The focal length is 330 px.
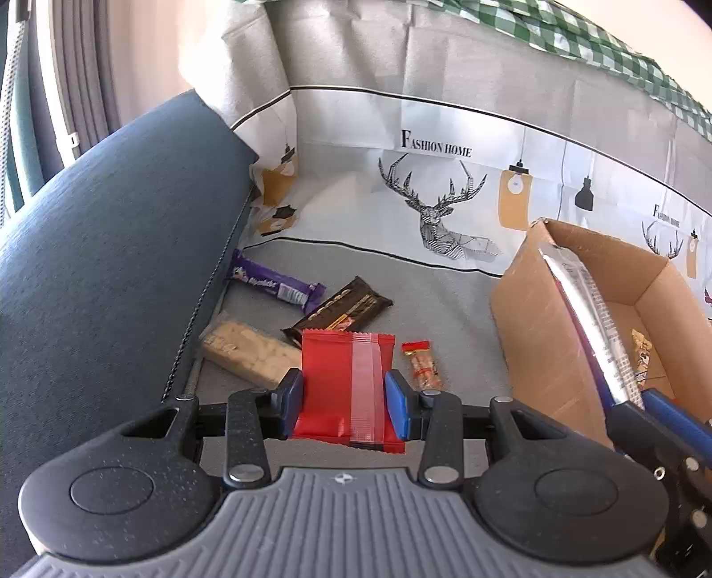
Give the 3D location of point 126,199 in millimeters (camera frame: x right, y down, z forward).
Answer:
(-168, -75, 204)

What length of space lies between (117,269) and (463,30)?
55.4 cm

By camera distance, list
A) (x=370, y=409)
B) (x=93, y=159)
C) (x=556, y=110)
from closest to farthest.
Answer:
(x=370, y=409) < (x=93, y=159) < (x=556, y=110)

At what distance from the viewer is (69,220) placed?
16.2 cm

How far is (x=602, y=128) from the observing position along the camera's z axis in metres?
0.429

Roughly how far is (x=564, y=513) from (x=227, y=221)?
1.246 ft

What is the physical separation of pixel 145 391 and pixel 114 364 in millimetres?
41

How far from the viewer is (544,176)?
1.598ft

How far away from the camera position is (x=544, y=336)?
0.264 metres

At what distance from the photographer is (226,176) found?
33.7cm

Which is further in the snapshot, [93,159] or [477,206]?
[477,206]

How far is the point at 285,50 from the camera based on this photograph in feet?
1.260

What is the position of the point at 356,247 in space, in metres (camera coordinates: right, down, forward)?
(0.012, -0.063, 0.413)

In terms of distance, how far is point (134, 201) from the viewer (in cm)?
20.9

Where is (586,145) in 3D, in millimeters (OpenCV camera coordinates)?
(454, -289, 452)

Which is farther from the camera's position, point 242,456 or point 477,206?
point 477,206

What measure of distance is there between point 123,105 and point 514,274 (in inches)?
36.49

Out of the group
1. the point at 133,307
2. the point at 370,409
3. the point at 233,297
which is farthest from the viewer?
the point at 233,297

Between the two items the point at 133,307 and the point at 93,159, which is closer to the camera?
the point at 133,307

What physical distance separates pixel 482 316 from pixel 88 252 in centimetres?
39.1

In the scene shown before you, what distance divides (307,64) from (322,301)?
0.352 metres

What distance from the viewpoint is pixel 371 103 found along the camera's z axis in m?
0.431

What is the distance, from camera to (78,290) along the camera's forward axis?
0.149m
